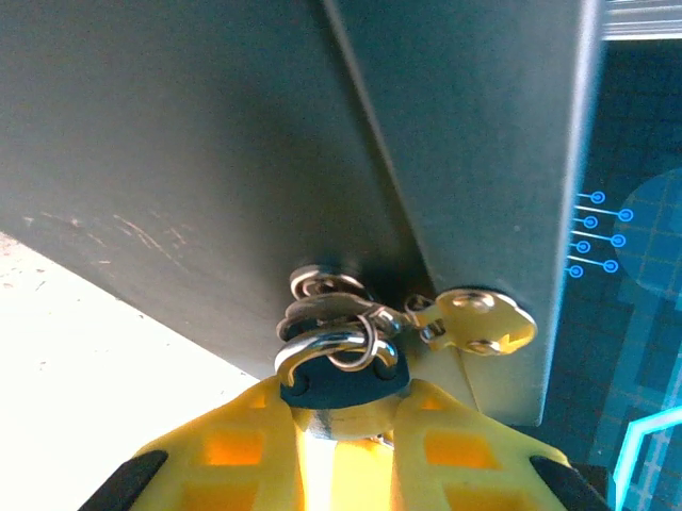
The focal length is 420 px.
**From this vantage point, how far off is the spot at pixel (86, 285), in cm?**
Roughly 11.7 cm.

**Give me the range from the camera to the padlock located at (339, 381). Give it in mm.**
Looks like 77 mm.

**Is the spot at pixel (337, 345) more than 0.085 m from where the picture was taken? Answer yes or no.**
no

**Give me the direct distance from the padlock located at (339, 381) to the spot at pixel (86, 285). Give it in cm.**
I get 8.4 cm.

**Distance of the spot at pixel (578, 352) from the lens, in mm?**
Depth: 579 mm.

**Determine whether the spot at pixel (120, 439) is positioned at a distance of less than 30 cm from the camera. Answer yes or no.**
yes

